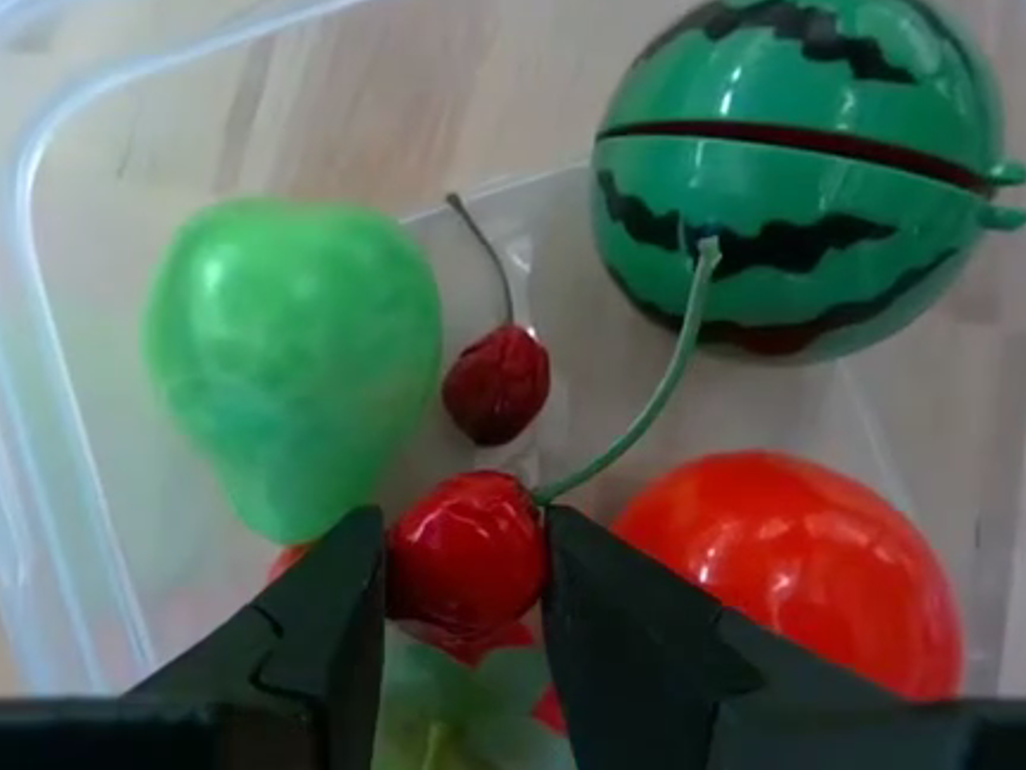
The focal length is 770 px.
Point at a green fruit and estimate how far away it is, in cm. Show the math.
Position in the image: (293, 362)
Endpoints: (210, 207), (385, 467)
Size in pixels = sqrt((385 - 210)**2 + (467 - 207)**2) = 313 px
Physical size ~ 4.8 cm
Depth = focal length * physical size / size in pixels = 770 * 4.8 / 313 = 11.8 cm
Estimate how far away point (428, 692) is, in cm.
12.3
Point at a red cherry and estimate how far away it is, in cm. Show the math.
Position in the image: (469, 550)
Endpoints: (465, 474), (465, 633)
Size in pixels = 633 - 474 = 159 px
Physical size ~ 2.1 cm
Depth = focal length * physical size / size in pixels = 770 * 2.1 / 159 = 10.2 cm
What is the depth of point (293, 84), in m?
0.164
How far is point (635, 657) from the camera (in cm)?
7.2
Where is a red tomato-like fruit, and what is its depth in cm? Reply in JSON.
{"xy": [784, 562], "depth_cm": 10.7}
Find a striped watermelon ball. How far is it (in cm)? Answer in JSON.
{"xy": [803, 155], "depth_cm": 9.7}
